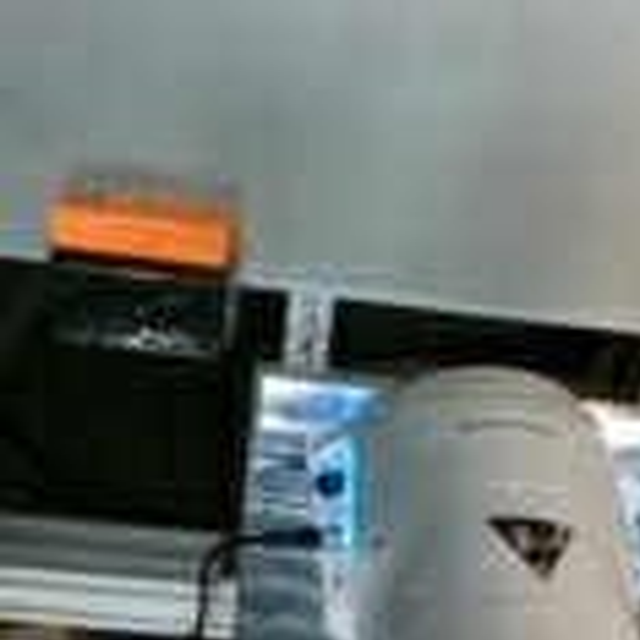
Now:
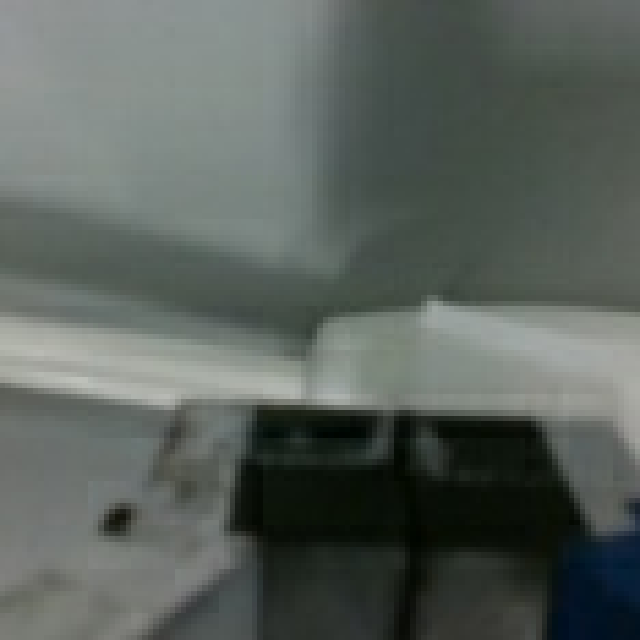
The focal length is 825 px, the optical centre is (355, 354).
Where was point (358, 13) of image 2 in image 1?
out of view
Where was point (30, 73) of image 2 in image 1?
out of view
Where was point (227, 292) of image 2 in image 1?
out of view
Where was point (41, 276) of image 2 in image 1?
out of view
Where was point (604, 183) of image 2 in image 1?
out of view
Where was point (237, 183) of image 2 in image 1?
out of view
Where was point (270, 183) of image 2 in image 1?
out of view
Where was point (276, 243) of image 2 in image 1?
out of view
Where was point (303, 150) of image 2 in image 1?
out of view
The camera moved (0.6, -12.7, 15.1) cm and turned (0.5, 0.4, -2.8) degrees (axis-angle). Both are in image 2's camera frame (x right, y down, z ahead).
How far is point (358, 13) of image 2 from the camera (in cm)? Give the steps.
Same point in image 1: out of view, so can't triangulate
Depth by eye ≈ 6.9 cm
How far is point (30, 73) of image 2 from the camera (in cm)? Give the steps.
Same point in image 1: out of view, so can't triangulate
Depth by eye ≈ 7.3 cm
